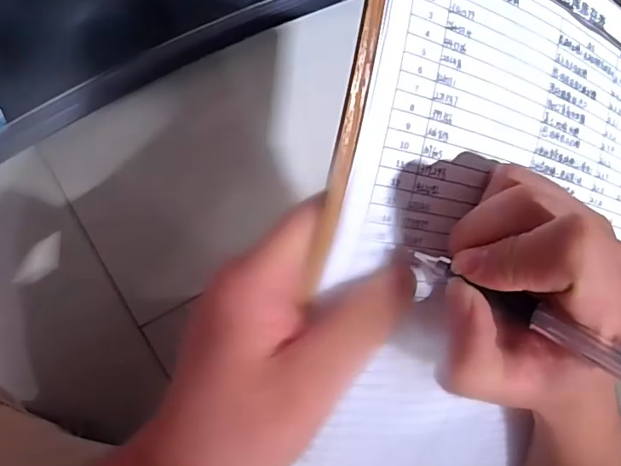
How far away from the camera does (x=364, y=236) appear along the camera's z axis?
0.642 feet

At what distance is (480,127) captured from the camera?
201 mm

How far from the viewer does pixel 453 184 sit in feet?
0.666

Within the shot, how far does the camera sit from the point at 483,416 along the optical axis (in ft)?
0.888

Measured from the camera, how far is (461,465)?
0.279m

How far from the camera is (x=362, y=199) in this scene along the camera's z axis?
190 mm

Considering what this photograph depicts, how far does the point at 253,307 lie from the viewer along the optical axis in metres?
0.176

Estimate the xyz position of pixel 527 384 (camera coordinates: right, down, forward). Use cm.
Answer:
(8.2, 5.2, 17.5)

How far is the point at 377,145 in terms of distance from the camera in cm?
18.5

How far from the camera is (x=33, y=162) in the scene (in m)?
0.551
